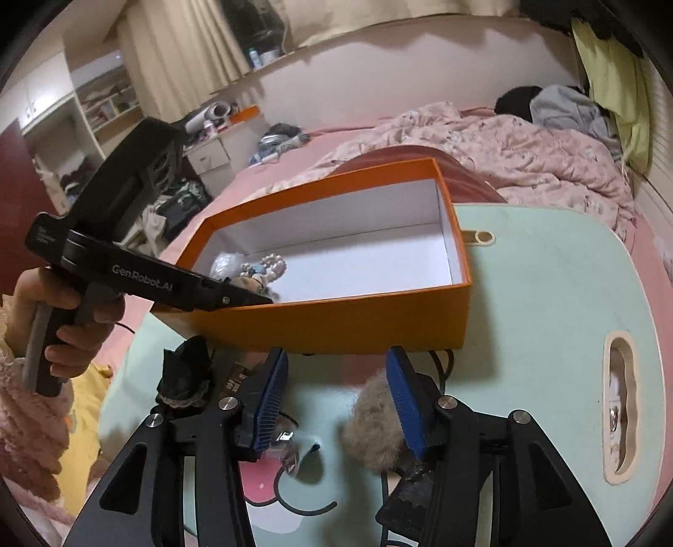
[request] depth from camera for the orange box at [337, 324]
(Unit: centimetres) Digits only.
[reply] 14.0
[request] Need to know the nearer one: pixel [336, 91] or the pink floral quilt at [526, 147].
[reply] pink floral quilt at [526, 147]
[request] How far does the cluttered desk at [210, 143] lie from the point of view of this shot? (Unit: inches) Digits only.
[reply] 47.8
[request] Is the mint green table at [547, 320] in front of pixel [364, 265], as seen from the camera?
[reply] yes
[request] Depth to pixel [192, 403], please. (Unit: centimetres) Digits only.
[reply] 15.8
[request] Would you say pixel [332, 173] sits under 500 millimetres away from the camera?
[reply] yes
